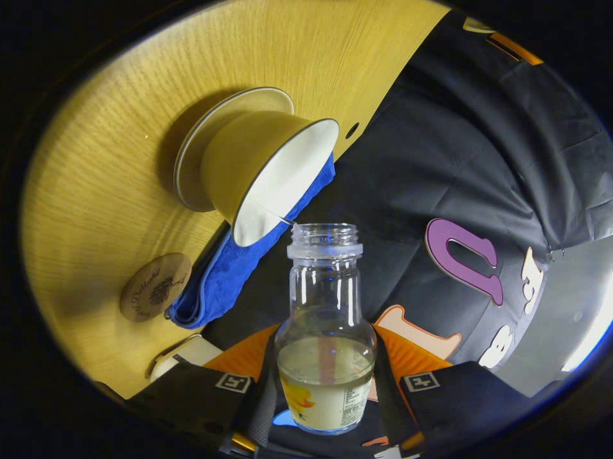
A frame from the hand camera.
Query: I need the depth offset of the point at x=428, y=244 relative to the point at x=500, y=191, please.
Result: -68 mm.
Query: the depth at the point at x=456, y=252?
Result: 445 mm.
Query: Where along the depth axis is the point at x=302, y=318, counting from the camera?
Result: 97 mm.
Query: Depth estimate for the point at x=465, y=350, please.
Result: 384 mm.
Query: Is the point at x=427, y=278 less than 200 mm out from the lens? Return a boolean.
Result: False
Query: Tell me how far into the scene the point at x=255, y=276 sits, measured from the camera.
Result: 486 mm.
